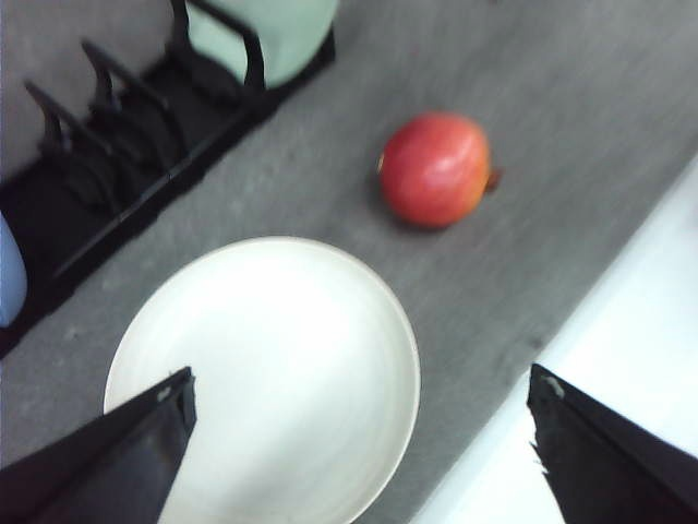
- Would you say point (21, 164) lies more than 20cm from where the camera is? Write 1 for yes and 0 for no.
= 1
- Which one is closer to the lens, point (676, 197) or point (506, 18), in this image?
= point (676, 197)
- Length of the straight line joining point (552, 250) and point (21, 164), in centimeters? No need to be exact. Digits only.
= 46
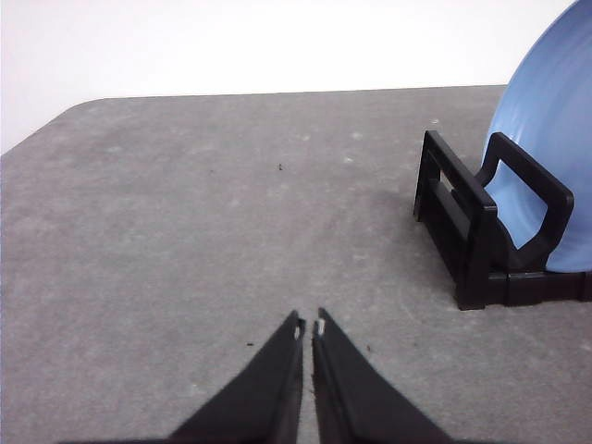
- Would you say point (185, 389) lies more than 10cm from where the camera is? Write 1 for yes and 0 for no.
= 1
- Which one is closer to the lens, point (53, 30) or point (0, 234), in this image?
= point (0, 234)
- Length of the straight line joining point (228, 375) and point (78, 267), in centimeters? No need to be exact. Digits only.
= 17
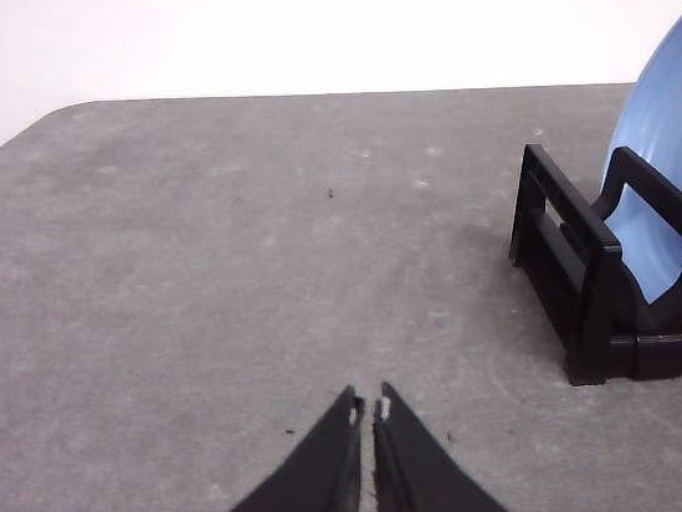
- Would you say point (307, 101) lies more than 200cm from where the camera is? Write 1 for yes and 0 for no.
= 0
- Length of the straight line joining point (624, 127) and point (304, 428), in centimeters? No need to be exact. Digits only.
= 27
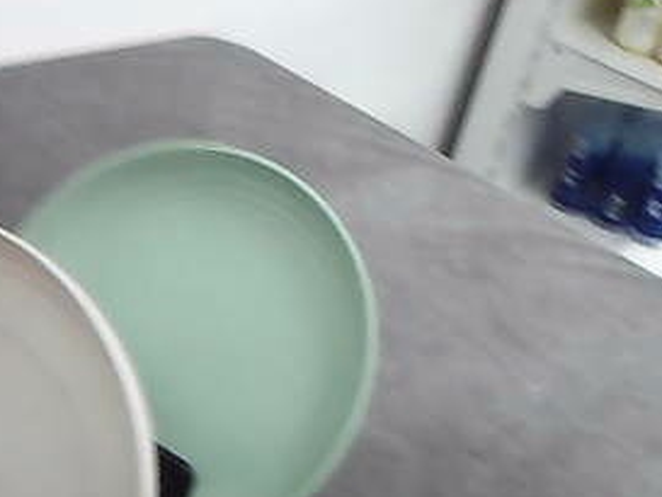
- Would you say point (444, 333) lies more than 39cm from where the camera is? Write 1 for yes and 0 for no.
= 1
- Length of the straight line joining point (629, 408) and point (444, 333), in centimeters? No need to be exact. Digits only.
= 15
